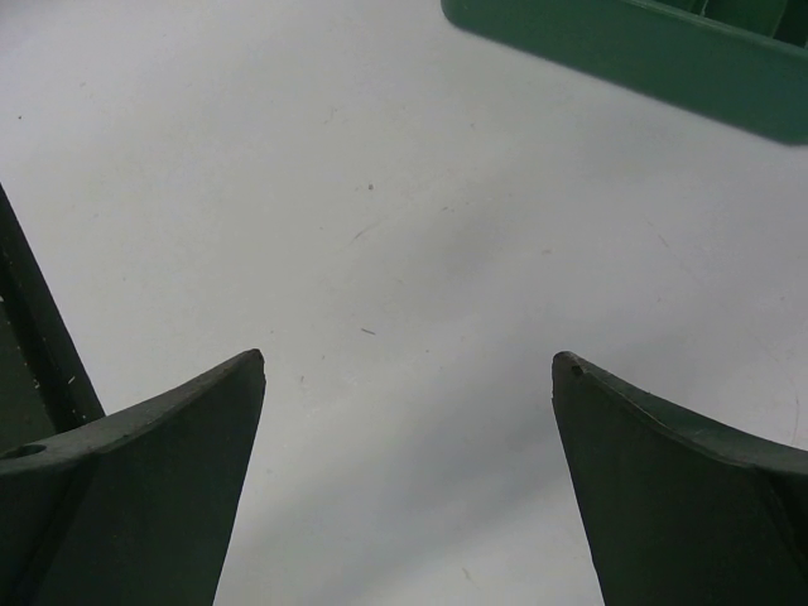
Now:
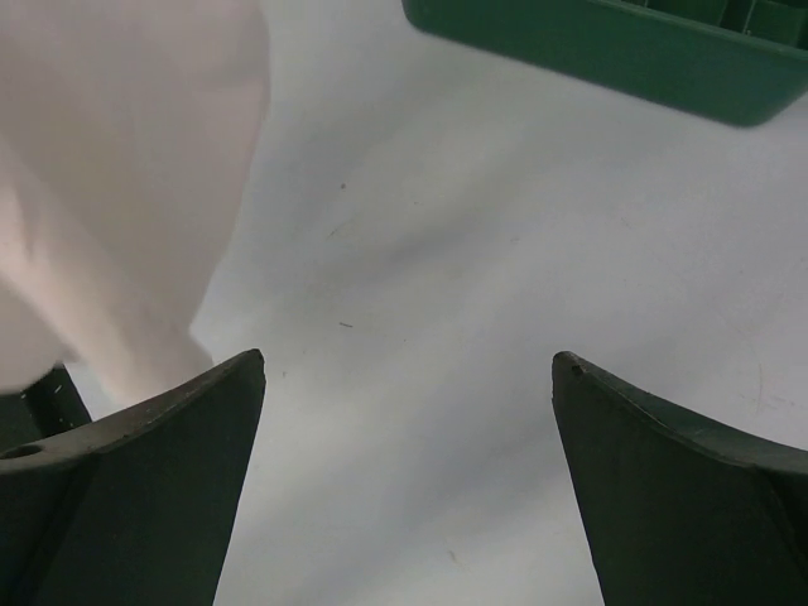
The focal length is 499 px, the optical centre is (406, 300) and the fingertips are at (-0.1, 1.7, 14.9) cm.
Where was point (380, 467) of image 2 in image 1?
[389, 472]
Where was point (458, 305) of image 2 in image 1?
[477, 309]
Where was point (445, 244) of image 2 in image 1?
[468, 248]
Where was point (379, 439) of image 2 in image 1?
[390, 444]
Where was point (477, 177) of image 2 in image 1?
[506, 181]
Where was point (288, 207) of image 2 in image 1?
[312, 208]
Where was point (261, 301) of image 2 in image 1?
[281, 303]
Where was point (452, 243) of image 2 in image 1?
[476, 247]
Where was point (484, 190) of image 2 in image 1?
[511, 194]
